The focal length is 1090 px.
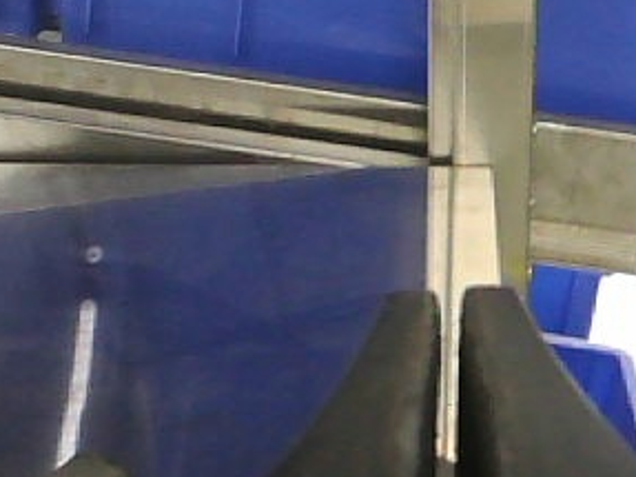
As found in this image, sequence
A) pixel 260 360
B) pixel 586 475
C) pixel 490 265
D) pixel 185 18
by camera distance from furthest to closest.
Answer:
pixel 185 18, pixel 490 265, pixel 260 360, pixel 586 475

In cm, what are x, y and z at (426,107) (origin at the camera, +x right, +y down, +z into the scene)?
(6.8, -8.2, 68.5)

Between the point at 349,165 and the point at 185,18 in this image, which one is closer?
the point at 349,165

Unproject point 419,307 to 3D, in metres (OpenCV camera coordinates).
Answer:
(0.011, 0.008, 0.125)

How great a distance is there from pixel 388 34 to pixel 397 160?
9.8cm

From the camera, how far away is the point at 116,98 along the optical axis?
713 mm

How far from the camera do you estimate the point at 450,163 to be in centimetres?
65.7

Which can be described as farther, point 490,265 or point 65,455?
point 490,265

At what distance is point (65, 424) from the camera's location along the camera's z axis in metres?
0.443

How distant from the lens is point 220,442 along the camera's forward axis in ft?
1.402

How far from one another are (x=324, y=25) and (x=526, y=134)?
0.167 metres

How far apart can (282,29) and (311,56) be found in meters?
0.026

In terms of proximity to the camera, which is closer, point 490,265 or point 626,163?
point 490,265

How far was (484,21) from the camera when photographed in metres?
0.614

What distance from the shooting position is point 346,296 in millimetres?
520

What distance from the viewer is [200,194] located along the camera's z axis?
2.058 ft

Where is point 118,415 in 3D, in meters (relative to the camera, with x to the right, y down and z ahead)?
(-0.075, 0.066, 0.445)

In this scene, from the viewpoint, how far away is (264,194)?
2.049 feet

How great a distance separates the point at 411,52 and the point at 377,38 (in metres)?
0.024

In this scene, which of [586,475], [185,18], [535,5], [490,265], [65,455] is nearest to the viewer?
[586,475]

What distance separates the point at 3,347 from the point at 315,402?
140 millimetres

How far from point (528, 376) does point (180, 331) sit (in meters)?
0.407

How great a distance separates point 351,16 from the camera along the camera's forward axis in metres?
0.717
